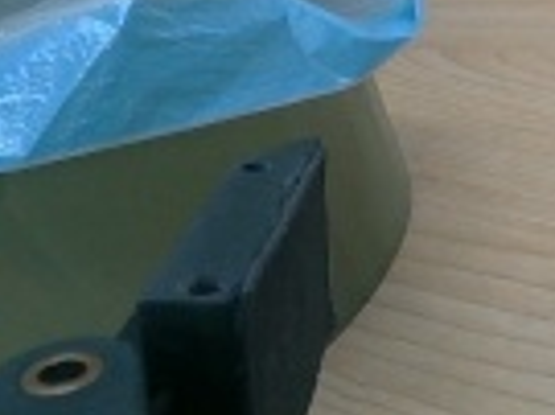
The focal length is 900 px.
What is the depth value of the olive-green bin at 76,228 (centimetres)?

Looks like 21.5 centimeters.

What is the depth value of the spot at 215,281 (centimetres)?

Looks like 8.0 centimeters.

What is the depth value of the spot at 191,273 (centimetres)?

Looks like 8.1 centimeters.

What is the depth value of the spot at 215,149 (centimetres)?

Looks like 22.1 centimeters.

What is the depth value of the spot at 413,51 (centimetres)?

Looks like 38.6 centimeters.

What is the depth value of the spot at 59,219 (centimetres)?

Looks like 21.2 centimeters.

